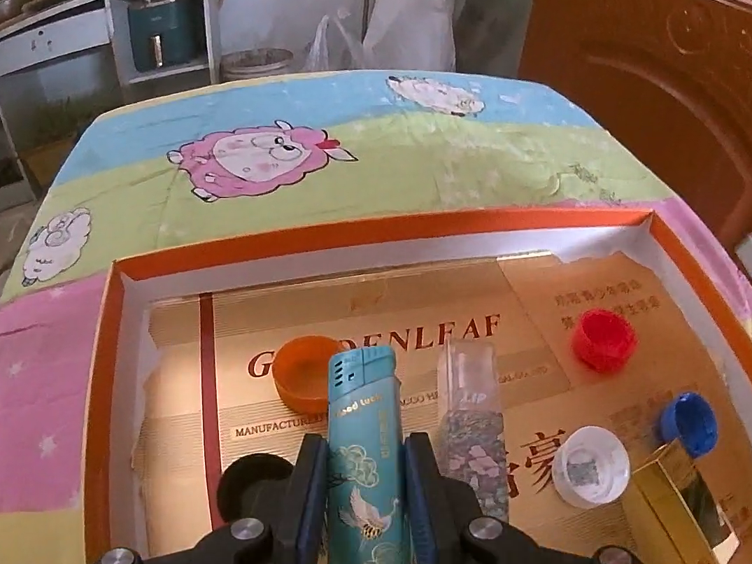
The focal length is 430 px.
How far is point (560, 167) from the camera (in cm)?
30.3
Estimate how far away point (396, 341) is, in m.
0.183
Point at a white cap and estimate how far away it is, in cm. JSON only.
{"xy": [590, 466], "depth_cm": 14.0}
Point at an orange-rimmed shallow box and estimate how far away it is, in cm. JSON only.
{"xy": [372, 227], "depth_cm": 18.8}
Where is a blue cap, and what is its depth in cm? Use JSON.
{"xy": [690, 421], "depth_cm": 15.2}
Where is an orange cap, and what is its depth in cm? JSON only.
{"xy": [302, 371], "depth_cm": 16.4}
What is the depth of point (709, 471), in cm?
14.7
